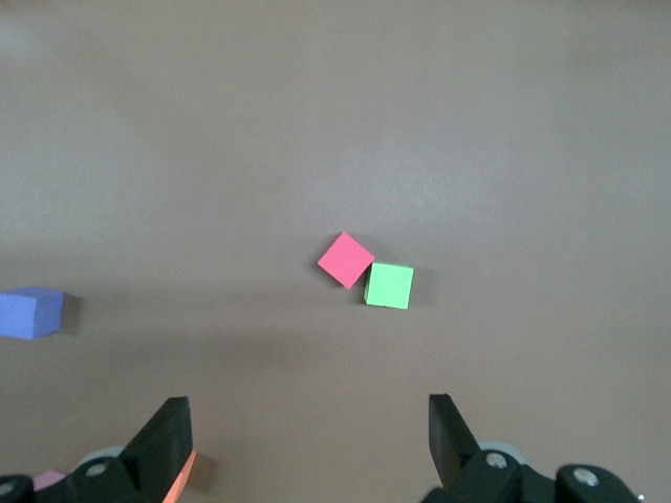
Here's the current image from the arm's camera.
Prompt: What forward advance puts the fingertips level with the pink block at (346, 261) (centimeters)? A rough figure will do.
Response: 44

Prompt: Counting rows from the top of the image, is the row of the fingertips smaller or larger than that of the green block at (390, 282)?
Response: Larger

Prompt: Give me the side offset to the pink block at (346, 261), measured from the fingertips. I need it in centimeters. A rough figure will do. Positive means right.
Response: 3

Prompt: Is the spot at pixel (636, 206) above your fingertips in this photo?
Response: Yes

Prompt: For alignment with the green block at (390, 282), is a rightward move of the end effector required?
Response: Yes

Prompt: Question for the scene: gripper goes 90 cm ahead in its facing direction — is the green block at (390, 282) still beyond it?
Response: No

